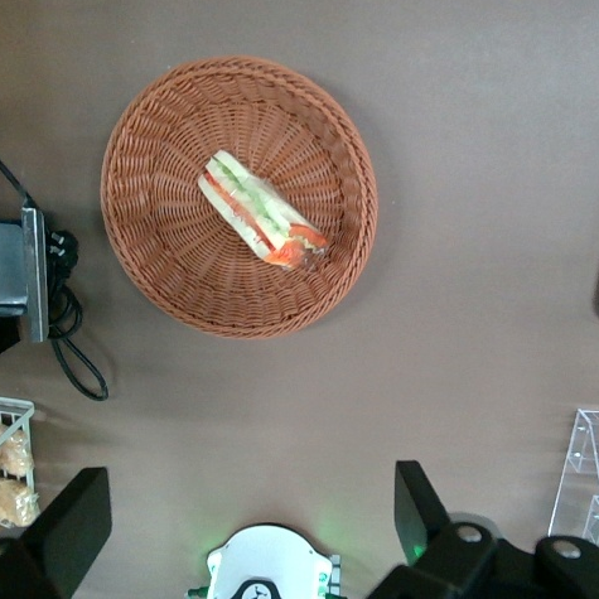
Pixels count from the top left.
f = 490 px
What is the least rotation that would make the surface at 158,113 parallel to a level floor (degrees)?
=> 57
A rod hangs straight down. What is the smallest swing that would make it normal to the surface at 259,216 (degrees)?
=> 42
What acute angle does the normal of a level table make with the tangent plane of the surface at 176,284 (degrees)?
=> 36
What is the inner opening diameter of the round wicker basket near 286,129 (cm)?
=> 27
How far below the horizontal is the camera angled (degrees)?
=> 70
